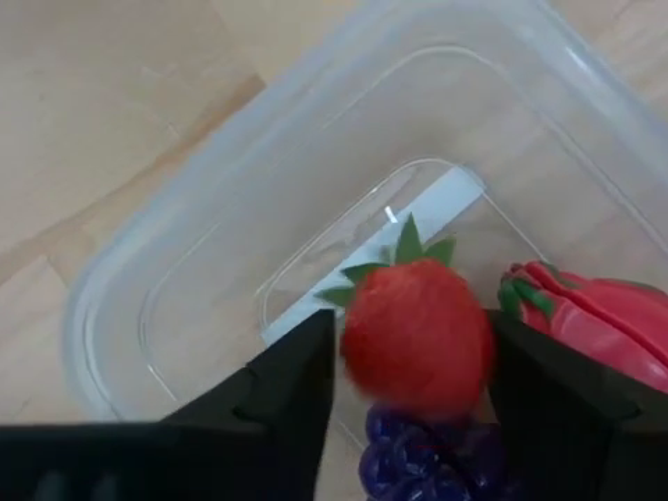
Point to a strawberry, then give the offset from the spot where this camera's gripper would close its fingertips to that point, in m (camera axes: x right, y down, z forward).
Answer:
(418, 338), offset (-0.004, -0.004, -0.028)

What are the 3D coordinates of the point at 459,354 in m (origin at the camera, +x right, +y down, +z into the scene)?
(0.023, 0.019, 0.080)

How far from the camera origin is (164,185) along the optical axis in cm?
14.8

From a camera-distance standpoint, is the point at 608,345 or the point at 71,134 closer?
the point at 608,345

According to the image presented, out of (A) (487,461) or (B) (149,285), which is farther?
(B) (149,285)

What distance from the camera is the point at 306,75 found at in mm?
141

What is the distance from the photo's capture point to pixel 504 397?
89mm

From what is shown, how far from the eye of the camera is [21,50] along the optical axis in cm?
15.5

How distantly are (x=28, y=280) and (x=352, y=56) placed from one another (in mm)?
128

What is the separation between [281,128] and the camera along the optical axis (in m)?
0.143

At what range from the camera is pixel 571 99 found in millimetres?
129

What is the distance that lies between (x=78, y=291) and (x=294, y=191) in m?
0.078

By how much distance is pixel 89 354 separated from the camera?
15.2cm

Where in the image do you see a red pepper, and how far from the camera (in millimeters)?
[618,334], 94 millimeters

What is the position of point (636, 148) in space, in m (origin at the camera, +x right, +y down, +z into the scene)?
(0.090, -0.031, 0.126)

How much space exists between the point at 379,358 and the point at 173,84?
0.377ft

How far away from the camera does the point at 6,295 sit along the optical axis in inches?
6.15
